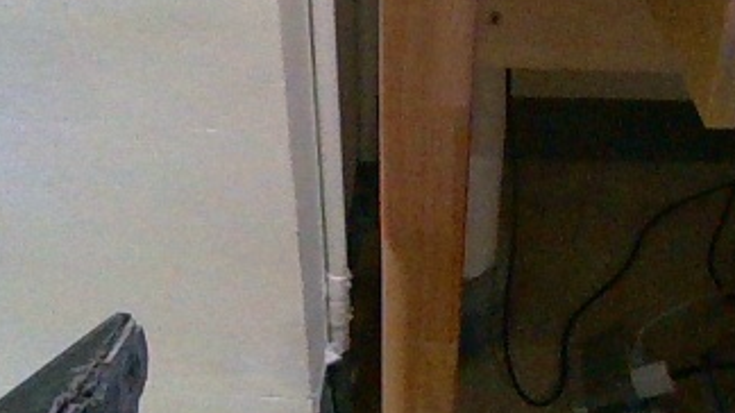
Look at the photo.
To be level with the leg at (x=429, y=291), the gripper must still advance 26.7cm.
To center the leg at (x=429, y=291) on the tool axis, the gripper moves 0.5cm to the left and 19.9cm down.
